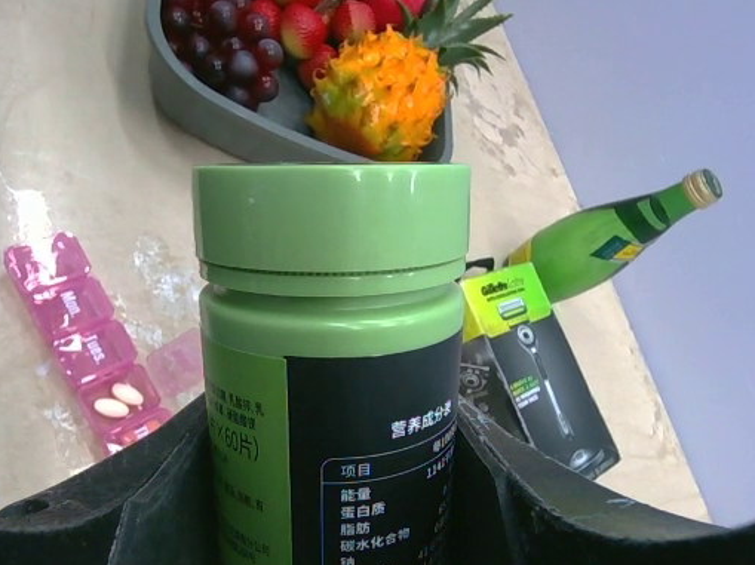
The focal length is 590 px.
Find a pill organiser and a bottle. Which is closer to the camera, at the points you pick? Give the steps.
Pill organiser: at (68, 306), depth ≈ 31.9 cm
Bottle: at (333, 261), depth ≈ 8.4 cm
Comparison: 8.4 < 31.9
Answer: bottle
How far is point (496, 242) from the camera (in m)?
0.575
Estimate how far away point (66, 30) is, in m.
0.401
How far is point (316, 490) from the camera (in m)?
0.095
